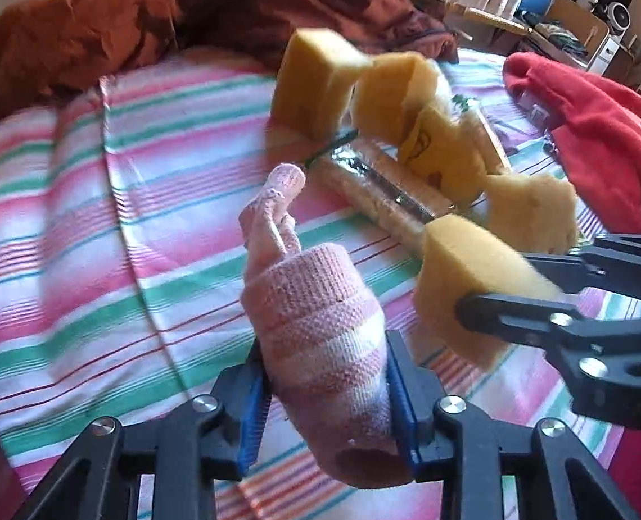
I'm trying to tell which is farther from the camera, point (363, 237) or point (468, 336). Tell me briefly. point (363, 237)
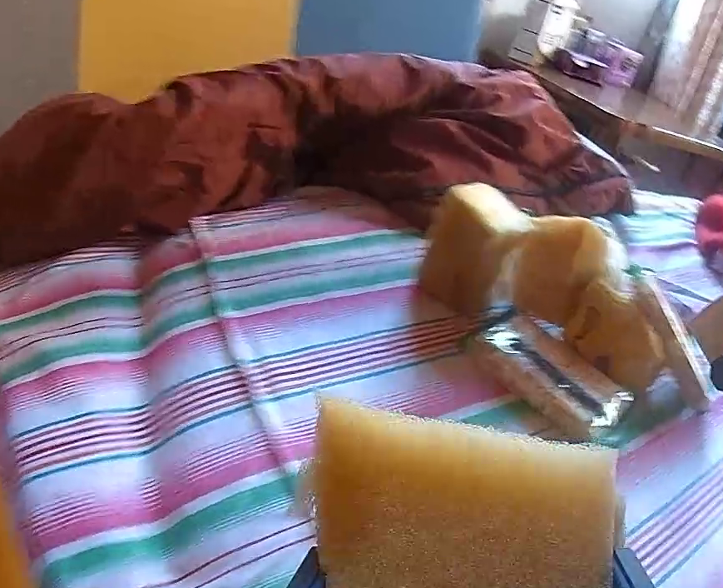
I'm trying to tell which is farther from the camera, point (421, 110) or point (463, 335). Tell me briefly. point (421, 110)
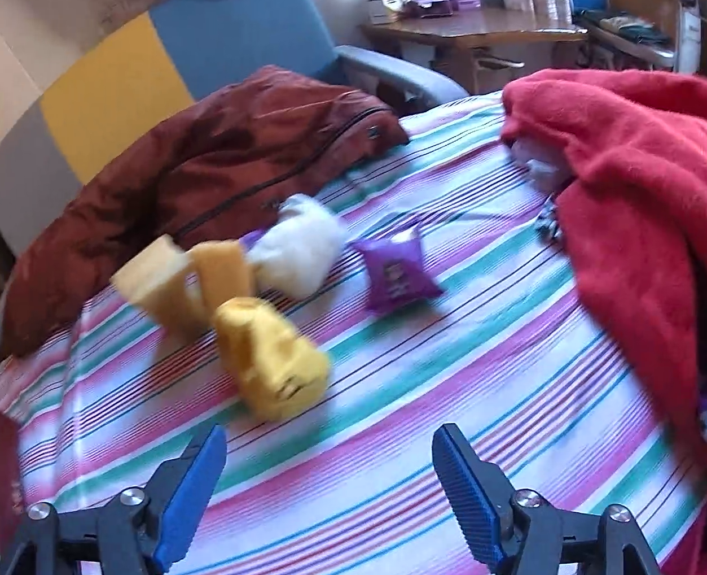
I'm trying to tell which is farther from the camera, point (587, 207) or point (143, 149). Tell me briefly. point (143, 149)
